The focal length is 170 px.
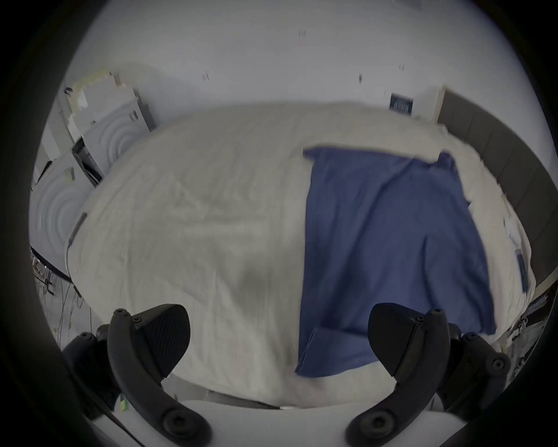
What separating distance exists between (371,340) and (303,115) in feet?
2.21

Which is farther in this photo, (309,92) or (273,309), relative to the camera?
(309,92)

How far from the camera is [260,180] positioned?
31.9 centimetres

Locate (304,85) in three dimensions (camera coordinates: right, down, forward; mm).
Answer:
(149, -833, 751)

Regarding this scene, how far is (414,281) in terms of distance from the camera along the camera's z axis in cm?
17.6

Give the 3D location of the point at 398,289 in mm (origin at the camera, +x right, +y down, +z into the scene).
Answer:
(162, 89, 174)

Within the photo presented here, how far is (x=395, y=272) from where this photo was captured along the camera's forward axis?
189mm

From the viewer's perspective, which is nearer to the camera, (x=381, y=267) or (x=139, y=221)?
(x=381, y=267)

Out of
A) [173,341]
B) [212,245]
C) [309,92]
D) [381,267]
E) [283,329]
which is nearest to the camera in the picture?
[173,341]

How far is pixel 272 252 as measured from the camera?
22.8cm

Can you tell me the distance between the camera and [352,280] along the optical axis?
7.59 inches

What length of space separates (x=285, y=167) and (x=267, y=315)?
281 millimetres

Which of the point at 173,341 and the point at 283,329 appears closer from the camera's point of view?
the point at 173,341

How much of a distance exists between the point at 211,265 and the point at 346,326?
0.20m

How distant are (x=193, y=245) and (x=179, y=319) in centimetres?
19.6

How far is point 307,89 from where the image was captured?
770 millimetres

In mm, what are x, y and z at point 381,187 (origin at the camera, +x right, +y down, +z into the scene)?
(198, -71, 276)

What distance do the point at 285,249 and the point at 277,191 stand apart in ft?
0.38

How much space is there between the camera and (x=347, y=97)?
76.1cm

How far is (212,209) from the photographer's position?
286 millimetres

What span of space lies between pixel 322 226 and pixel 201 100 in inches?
48.60

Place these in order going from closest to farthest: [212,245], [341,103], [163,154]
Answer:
[212,245] < [163,154] < [341,103]

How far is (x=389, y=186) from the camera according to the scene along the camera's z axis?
27.6 centimetres
